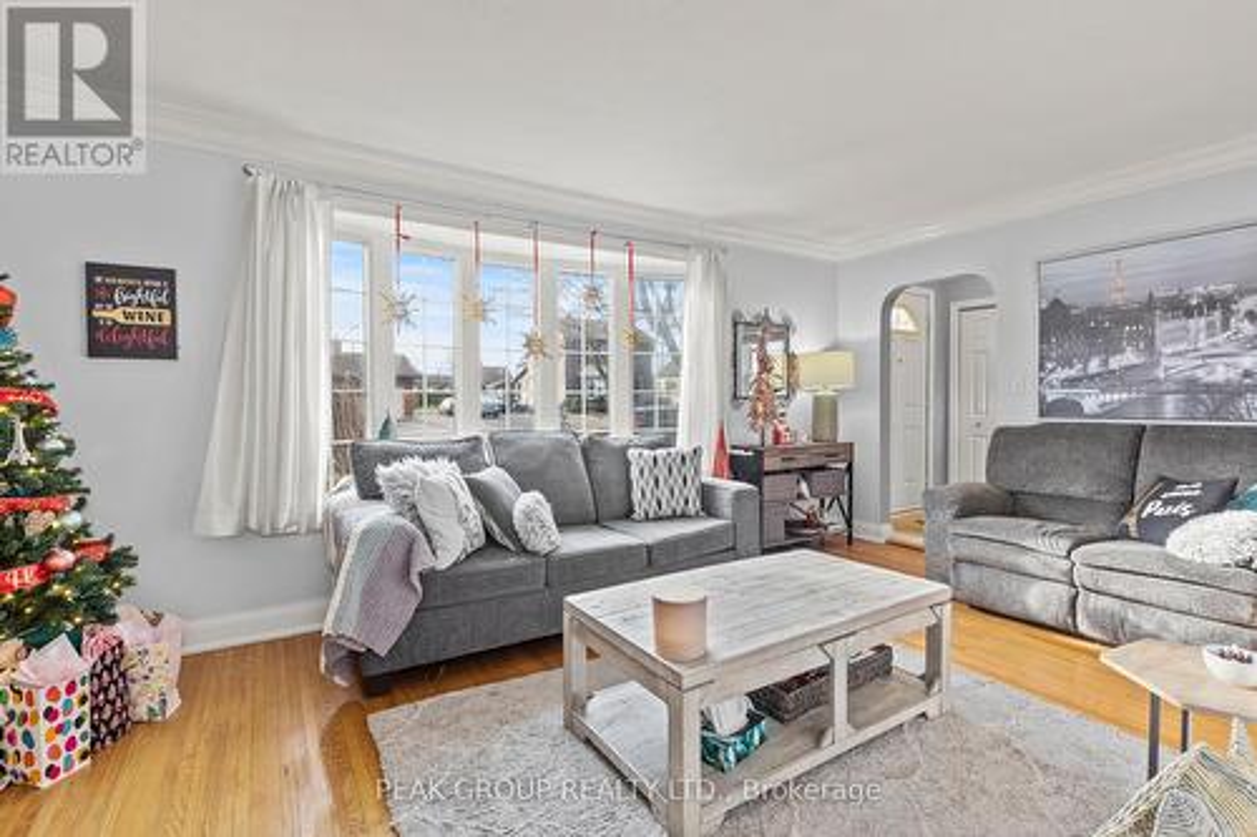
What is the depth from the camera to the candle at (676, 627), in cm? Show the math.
Edge pixels: (679, 590), (679, 664)
Physical span parallel to the image plane ≈ 19.2 cm
Span in pixels = 664 − 590 = 74 px
Focal length ≈ 620 px
Depth = focal length × physical span ÷ span in pixels = 620 × 19.2 ÷ 74 = 160.9 cm
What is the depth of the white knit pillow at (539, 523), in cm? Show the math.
Edge pixels: (524, 492), (545, 555)
Physical span parallel to the image plane ≈ 30.0 cm
Span in pixels = √((545 − 524)² + (555 − 492)²) = 66 px
Depth = focal length × physical span ÷ span in pixels = 620 × 30.0 ÷ 66 = 281.8 cm
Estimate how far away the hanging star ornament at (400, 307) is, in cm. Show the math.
Edge pixels: (399, 288), (399, 328)
Physical span parallel to the image plane ≈ 22.5 cm
Span in pixels = 328 − 288 = 40 px
Depth = focal length × physical span ÷ span in pixels = 620 × 22.5 ÷ 40 = 348.8 cm
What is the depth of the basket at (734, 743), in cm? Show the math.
Edge pixels: (701, 753), (767, 730)
Physical span parallel to the image plane ≈ 19.7 cm
Span in pixels = √((767 − 701)² + (753 − 730)²) = 70 px
Depth = focal length × physical span ÷ span in pixels = 620 × 19.7 ÷ 70 = 174.5 cm
